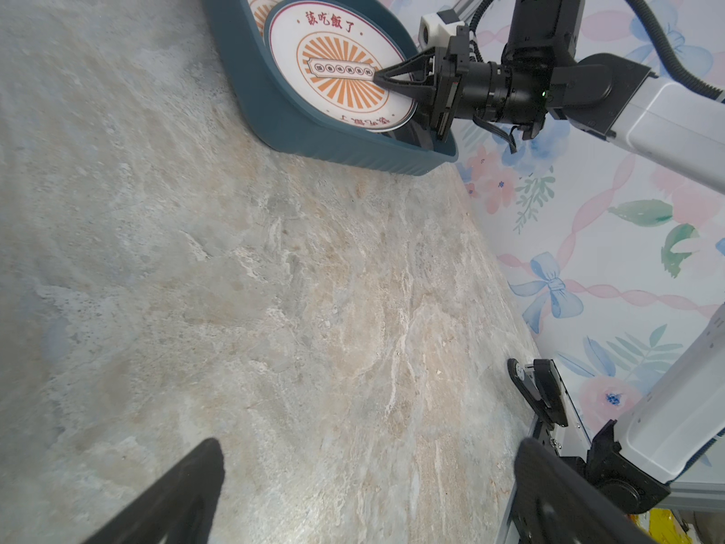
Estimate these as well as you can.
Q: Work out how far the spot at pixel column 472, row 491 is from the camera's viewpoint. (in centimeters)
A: 34 centimeters.
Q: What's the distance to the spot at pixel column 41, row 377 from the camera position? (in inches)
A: 6 inches.
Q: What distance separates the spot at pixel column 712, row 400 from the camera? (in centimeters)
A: 29 centimeters.
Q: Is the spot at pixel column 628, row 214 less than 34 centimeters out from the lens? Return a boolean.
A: False
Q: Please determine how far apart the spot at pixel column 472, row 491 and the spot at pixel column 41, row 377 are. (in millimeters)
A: 391 millimeters.
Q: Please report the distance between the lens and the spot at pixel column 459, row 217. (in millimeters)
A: 595 millimeters.
